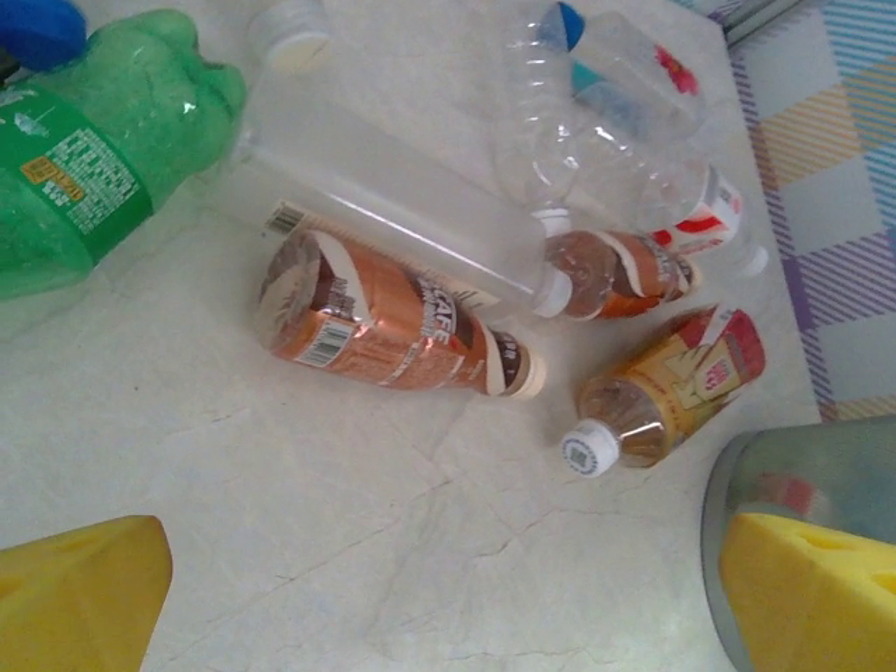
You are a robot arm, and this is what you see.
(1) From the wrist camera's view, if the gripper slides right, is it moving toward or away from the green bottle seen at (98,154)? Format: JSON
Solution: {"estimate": "away from"}
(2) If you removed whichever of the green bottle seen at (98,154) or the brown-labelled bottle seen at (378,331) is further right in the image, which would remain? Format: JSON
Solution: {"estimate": "the green bottle"}
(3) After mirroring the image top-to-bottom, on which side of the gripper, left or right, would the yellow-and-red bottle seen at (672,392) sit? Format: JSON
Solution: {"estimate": "right"}
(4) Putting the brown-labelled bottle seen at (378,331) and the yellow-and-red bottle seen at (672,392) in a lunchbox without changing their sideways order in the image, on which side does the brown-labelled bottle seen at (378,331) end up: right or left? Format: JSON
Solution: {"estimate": "left"}
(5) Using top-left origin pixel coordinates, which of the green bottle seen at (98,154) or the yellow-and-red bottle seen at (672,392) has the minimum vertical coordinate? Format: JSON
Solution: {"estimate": "the green bottle"}
